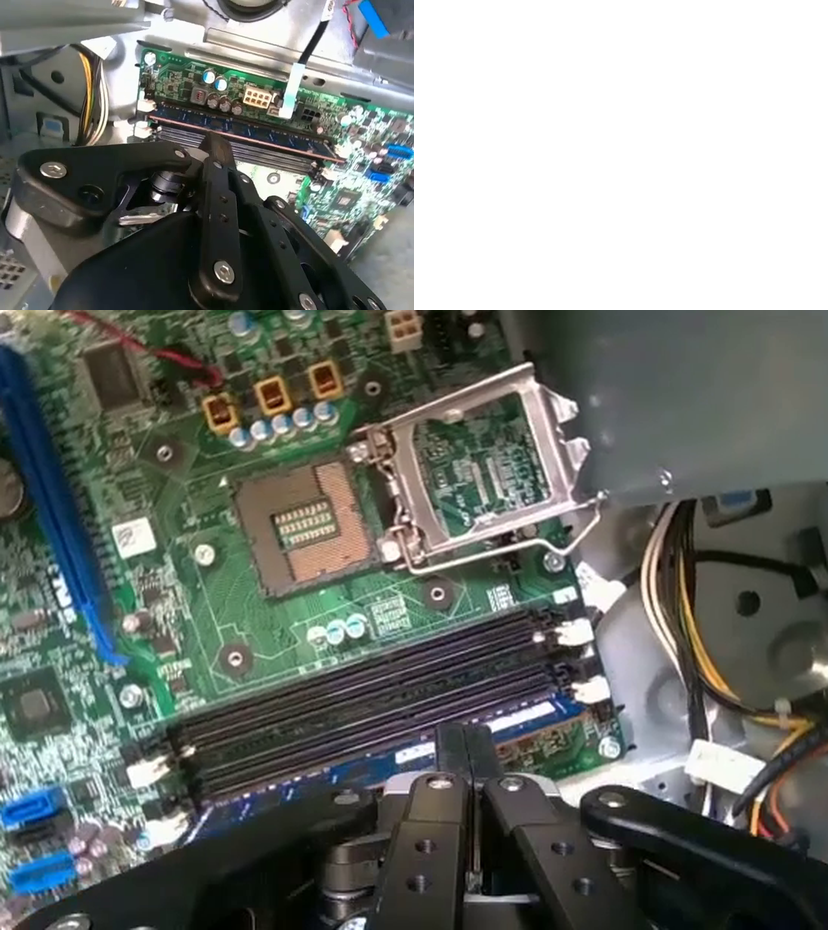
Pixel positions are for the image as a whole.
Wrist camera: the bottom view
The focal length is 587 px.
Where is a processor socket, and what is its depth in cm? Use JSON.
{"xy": [307, 525], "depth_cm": 20.3}
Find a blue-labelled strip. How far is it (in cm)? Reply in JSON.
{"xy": [528, 719], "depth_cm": 18.6}
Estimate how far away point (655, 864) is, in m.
0.100
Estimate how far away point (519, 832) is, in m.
0.096
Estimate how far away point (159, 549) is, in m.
0.201
